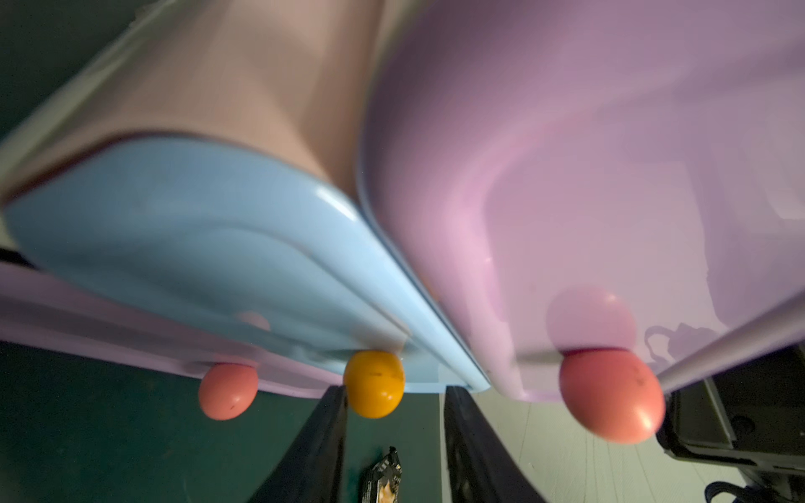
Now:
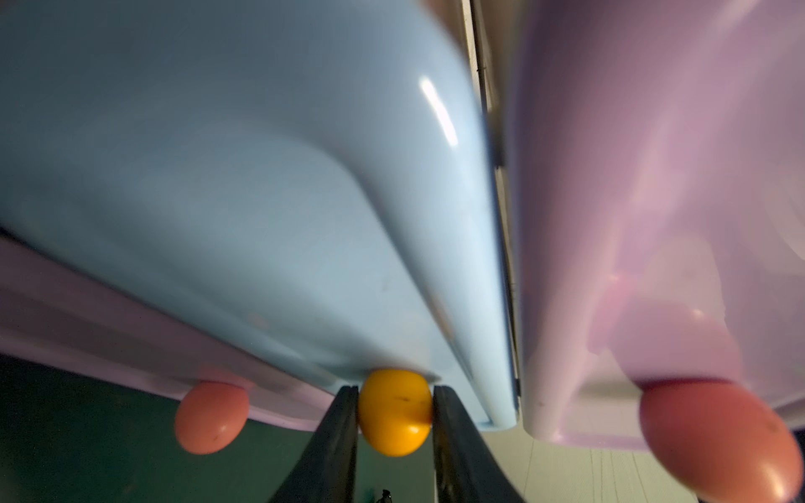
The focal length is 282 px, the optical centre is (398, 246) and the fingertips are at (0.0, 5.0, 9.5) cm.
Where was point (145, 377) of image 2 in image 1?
[172, 362]
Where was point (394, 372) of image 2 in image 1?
[370, 354]
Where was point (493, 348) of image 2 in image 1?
[439, 336]
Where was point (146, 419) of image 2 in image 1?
[176, 395]
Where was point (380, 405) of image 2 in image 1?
[359, 380]
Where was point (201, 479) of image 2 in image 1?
[226, 441]
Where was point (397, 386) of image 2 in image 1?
[371, 365]
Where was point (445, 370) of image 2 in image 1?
[414, 351]
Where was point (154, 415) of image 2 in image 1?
[182, 391]
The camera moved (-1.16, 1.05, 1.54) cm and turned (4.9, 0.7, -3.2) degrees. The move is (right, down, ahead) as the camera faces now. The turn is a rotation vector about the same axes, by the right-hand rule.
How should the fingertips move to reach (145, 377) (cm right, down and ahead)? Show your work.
Match in image 1: (172, 362)
Lens distortion: small
Without the rotation = (172, 362) rotated by (-4.9, -0.7, 3.2) degrees = (150, 379)
Shift in x = 150 − 145 = 5 px, too small to triangulate
Depth by eye ≈ 10.6 cm
Right of the camera ≈ -9.5 cm
Down from the camera ≈ 4.6 cm
Offset = (right, down, depth) − fingertips = (-9.5, 4.6, 10.6) − (0.0, 5.0, 9.5) = (-9.5, -0.4, 1.1) cm
Between the fingers? no
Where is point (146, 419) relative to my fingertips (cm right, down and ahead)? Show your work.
Match in image 1: (176, 395)
Lens distortion: small
Without the rotation = (176, 395) rotated by (-4.9, -0.7, 3.2) degrees = (150, 415)
Shift in x = 150 − 146 = 4 px, too small to triangulate
Depth by eye ≈ 11.5 cm
Right of the camera ≈ -10.3 cm
Down from the camera ≈ 6.6 cm
Offset = (right, down, depth) − fingertips = (-10.3, 6.6, 11.5) − (0.0, 5.0, 9.5) = (-10.3, 1.6, 2.0) cm
Between the fingers? no
